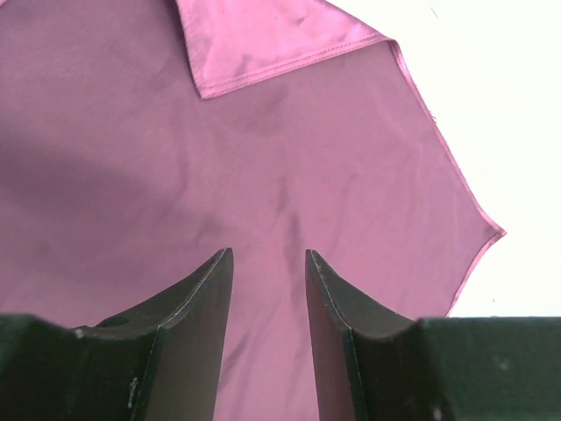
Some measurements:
- Which is the far one, the spot at pixel <543, 140> or the spot at pixel <310, 132>?
a. the spot at pixel <310, 132>
b. the spot at pixel <543, 140>
- b
- Which is nearer to the camera, would you say: the spot at pixel <434, 132> or the spot at pixel <166, 406>?
a. the spot at pixel <434, 132>
b. the spot at pixel <166, 406>
- b
- Find out if the spot at pixel <441, 183> is farther than 25 inches from the camera
a. Yes
b. No
- b
